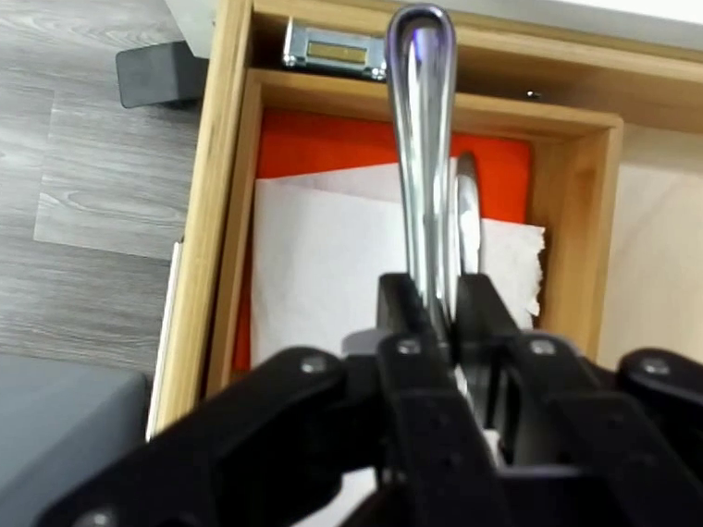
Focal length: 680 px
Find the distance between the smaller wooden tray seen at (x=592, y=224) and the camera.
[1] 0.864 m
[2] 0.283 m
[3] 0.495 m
[2] 0.283 m

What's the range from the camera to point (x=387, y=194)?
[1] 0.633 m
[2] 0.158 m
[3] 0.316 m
[3] 0.316 m

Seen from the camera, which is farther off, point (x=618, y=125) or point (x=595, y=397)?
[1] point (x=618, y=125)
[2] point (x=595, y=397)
[1] point (x=618, y=125)

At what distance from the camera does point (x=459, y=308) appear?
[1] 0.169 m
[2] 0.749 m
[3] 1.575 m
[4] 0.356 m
[1] 0.169 m

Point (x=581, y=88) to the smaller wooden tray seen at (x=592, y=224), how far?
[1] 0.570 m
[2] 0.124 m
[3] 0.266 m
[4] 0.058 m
[4] 0.058 m

